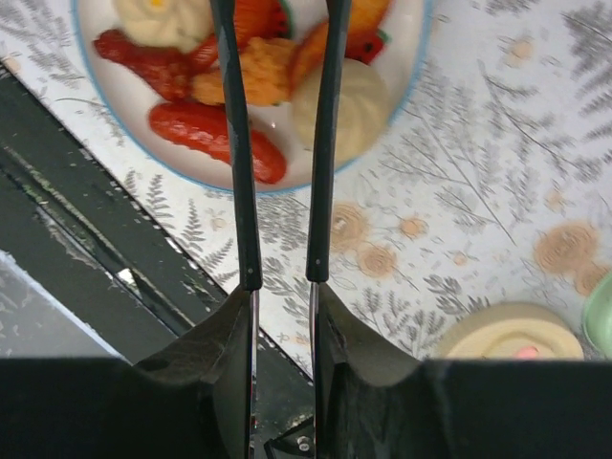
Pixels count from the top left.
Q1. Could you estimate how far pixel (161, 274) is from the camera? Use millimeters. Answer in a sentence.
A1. Pixel (161, 274) is at a depth of 334 millimeters.

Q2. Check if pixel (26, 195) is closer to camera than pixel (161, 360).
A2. No

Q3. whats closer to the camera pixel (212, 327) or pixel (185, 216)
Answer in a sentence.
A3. Of the two, pixel (212, 327) and pixel (185, 216), the one nearest the camera is pixel (212, 327).

